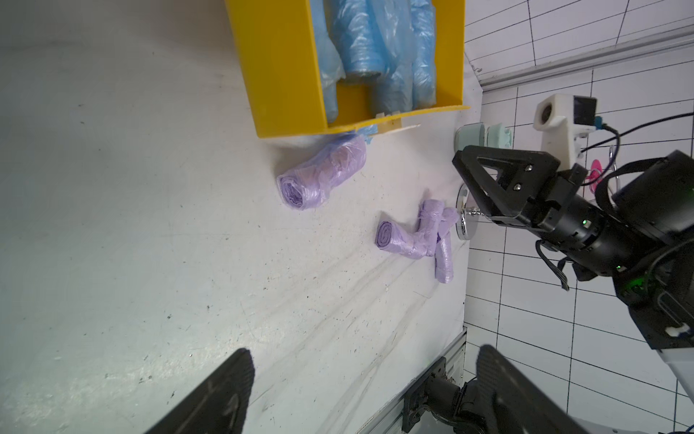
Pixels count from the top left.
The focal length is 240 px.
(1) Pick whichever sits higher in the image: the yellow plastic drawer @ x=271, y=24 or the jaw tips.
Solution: the yellow plastic drawer @ x=271, y=24
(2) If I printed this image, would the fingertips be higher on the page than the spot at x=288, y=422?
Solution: yes
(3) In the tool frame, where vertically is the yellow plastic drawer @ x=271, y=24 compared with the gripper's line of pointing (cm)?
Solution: 10.9 cm up
